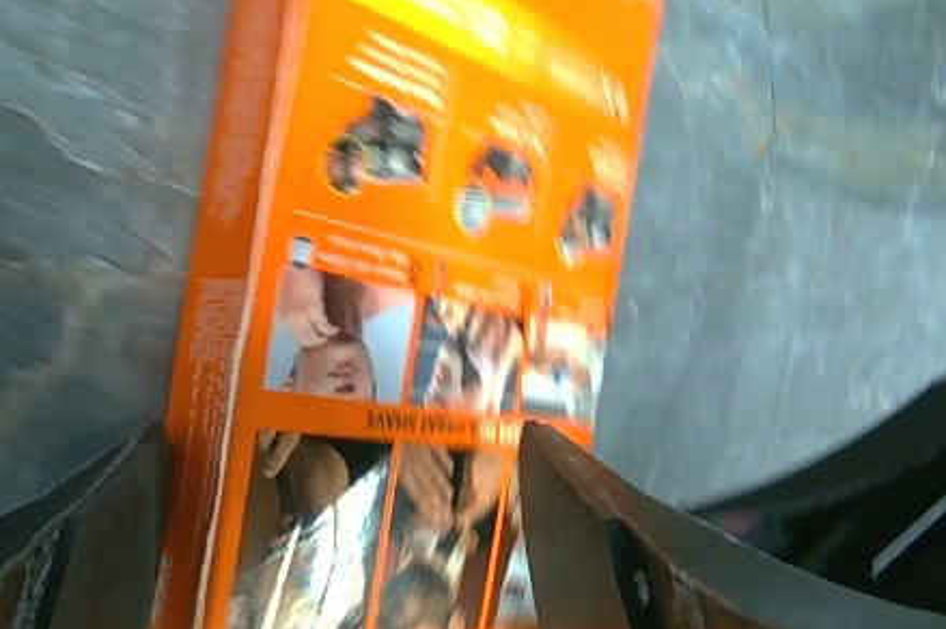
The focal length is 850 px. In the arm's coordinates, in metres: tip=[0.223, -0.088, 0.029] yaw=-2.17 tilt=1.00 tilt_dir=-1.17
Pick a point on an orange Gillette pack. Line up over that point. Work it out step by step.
Orange Gillette pack: pixel (442, 48)
Spot straight below the gripper: (348, 448)
Error right in the image ≈ 0.020 m
Error up in the image ≈ 0.072 m
Image right, in the arm's axes = (cos(yaw), sin(yaw)) = (cos(-2.17), sin(-2.17)) = (-0.564, -0.826)
Image up, in the arm's axes = (-sin(yaw), cos(yaw)) = (0.826, -0.564)
Move = error right × image right + error up × image up = 0.020 × (-0.564, -0.826) + 0.072 × (0.826, -0.564) = (0.048, -0.057) m
Goal = tip + move = (0.223, -0.088) + (0.048, -0.057) = (0.271, -0.145) m
Length of the move = √(0.048² + (-0.057)²) = 0.075 m
Lined up before moving (within 0.02 m)? 0.075 ≥ 0.02, so no
